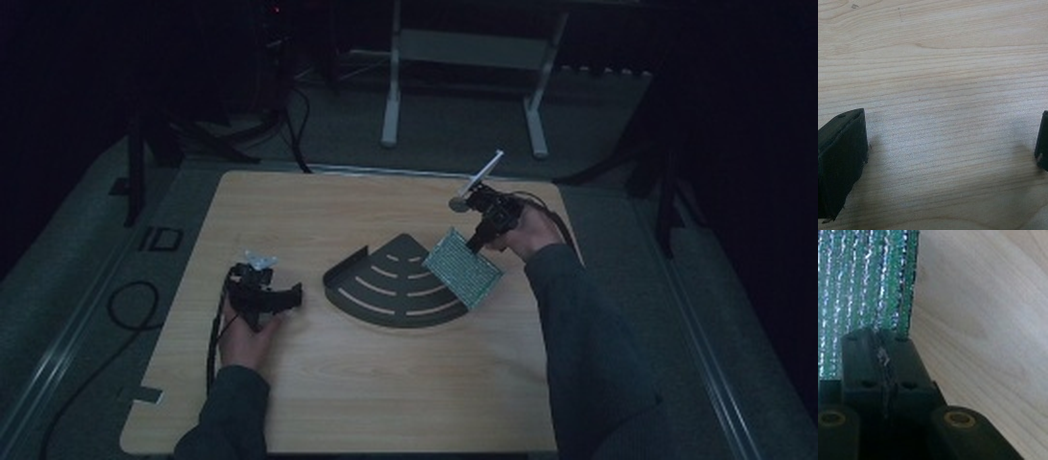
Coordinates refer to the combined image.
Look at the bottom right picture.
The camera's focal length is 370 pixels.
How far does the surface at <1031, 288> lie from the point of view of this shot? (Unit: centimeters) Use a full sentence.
The range from the camera to the surface at <1031, 288> is 24.2 cm.
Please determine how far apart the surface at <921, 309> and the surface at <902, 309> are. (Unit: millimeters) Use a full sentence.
The straight-line distance between the surface at <921, 309> and the surface at <902, 309> is 111 mm.
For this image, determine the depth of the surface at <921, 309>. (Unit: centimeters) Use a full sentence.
The estimated depth of the surface at <921, 309> from the camera is 23.1 cm.
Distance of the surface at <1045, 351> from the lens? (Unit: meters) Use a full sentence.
The depth of the surface at <1045, 351> is 0.245 m.
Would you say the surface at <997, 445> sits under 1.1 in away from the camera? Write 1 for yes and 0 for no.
0
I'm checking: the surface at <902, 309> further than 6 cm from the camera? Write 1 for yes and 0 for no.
1
